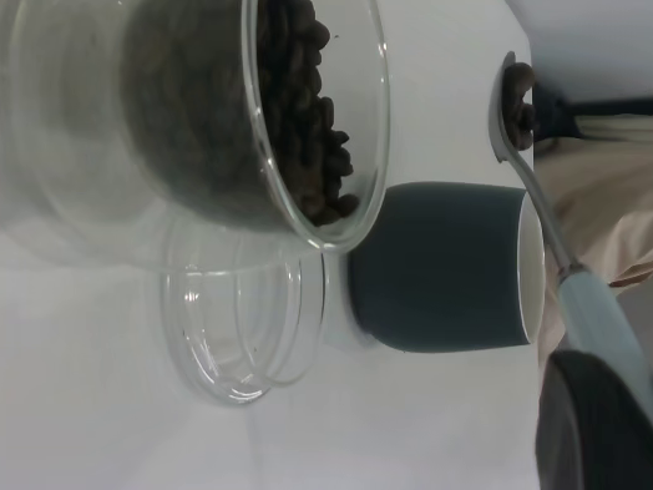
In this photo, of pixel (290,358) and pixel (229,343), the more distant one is pixel (290,358).
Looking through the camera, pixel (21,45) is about 8.1 inches away.
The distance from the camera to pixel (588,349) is 5.1 inches.
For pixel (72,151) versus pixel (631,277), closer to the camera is pixel (72,151).
